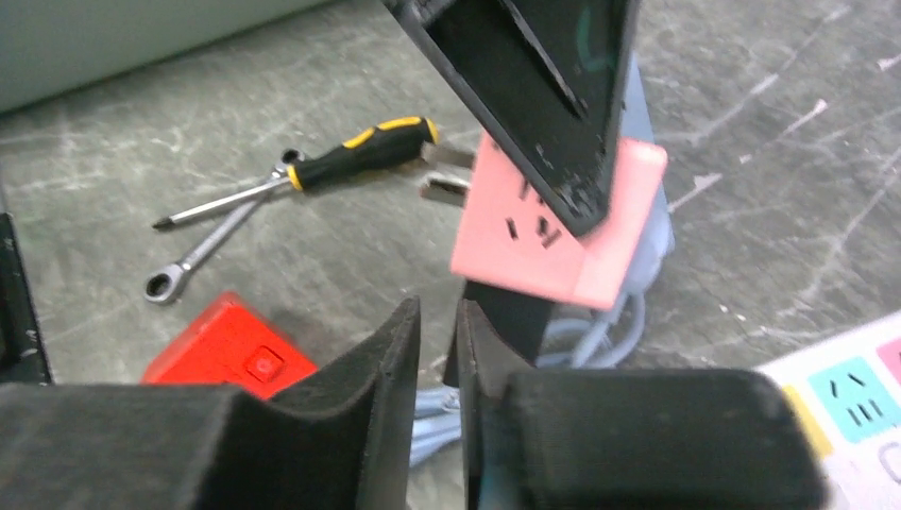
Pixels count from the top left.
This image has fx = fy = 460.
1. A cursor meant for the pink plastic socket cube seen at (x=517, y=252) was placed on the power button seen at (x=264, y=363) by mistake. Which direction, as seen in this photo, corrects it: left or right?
right
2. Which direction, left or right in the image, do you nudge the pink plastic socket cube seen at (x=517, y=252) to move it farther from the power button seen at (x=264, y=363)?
right
